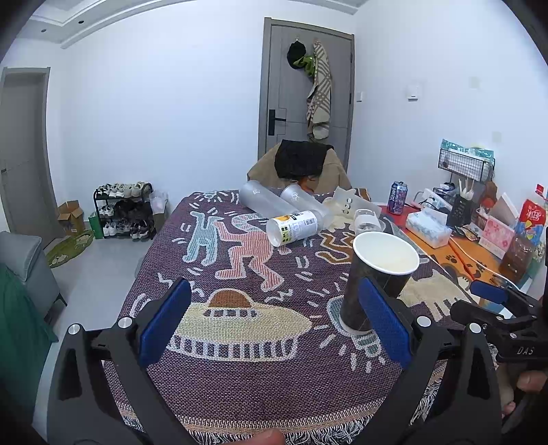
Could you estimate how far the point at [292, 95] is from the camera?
Roughly 163.6 centimetres from the viewpoint.
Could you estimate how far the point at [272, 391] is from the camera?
Roughly 18.2 centimetres from the viewpoint.
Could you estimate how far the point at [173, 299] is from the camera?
Roughly 9.0 centimetres from the viewpoint.
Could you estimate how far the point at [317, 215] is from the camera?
Roughly 49.9 centimetres from the viewpoint.
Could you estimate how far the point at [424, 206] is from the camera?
Roughly 75.4 centimetres from the viewpoint.
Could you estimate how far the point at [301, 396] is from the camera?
Roughly 17.7 centimetres from the viewpoint.
